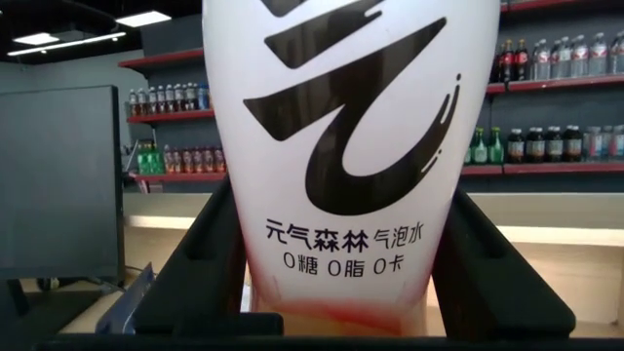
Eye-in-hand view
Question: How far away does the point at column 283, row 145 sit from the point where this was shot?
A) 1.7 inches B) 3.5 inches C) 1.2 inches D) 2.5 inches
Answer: D

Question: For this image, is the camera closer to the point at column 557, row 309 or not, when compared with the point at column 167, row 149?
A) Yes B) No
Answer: A

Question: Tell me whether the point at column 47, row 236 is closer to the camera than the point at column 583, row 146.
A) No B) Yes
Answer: B

